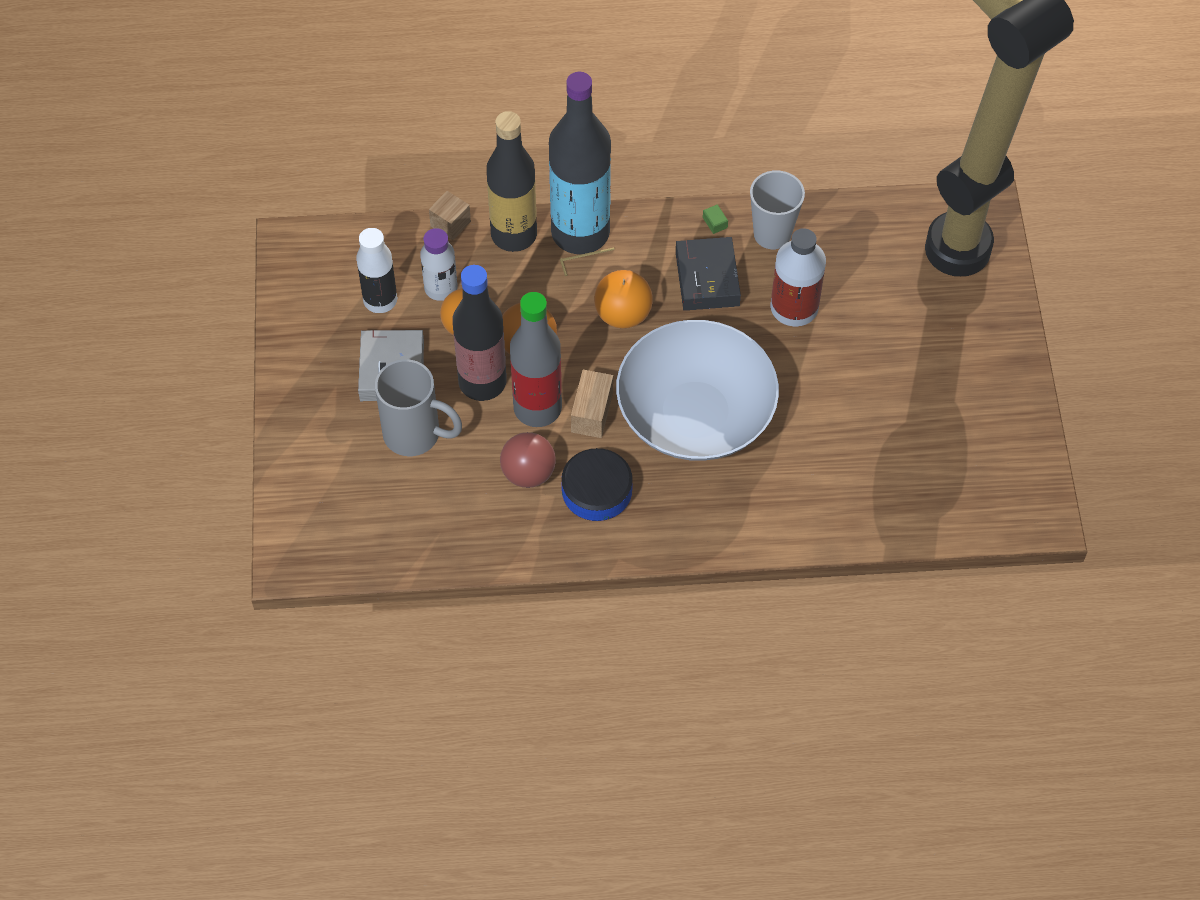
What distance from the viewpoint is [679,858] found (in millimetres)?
3230

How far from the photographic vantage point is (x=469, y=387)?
275.5 centimetres

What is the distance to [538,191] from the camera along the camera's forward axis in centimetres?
381.4

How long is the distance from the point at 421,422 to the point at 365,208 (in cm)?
119.4

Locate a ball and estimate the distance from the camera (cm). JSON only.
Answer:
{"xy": [527, 460], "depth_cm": 266.3}

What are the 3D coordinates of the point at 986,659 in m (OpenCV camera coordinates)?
(0.582, 0.316, 3.386)

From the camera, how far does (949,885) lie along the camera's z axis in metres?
3.21

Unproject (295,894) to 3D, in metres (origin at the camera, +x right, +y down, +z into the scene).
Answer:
(-0.434, 0.633, 3.202)

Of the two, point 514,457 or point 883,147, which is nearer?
point 514,457

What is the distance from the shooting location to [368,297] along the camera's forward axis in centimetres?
281.4

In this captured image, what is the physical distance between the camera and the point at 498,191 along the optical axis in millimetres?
2781

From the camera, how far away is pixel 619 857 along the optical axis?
323.1cm

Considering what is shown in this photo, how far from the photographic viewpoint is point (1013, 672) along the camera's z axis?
3.38m

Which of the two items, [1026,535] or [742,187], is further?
[742,187]

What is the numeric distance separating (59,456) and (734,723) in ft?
3.77

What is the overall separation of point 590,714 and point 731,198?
33.46 inches

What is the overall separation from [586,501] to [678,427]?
0.17m
